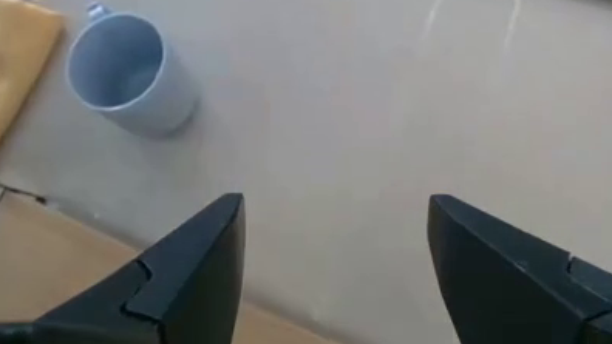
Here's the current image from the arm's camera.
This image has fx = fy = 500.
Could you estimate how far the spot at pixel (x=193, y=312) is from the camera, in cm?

6.8

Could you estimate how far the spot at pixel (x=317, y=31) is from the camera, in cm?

47.9

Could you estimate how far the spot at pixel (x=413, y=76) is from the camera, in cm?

45.4

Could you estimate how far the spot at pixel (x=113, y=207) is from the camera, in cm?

46.9

